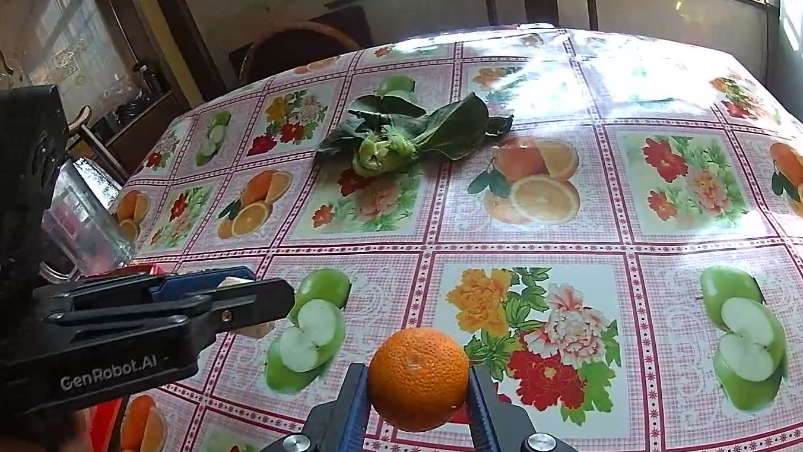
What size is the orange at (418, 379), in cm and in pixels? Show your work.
Real size ≈ 3.4 cm
Endpoints: (418, 328), (418, 431)
Apparent size = 431 − 328 = 103 px
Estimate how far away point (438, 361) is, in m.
0.111
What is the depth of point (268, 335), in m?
0.216
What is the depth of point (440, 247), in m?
0.228
